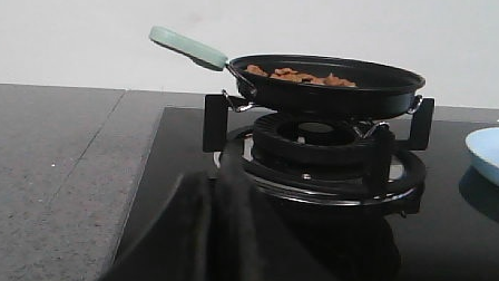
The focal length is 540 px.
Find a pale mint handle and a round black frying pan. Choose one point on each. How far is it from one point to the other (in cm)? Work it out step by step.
Pale mint handle: at (202, 54), depth ≈ 41.0 cm
Round black frying pan: at (382, 95), depth ≈ 40.2 cm
Offset in the image plane ≈ 13.6 cm
Depth offset = 41.0 - 40.2 = 0.8 cm
Straight-line distance = √(offset in the image plane² + depth offset²) = √(13.6² + 0.8²) = 13.6 cm
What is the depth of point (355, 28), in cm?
73.5
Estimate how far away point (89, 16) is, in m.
0.722
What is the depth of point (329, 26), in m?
0.734
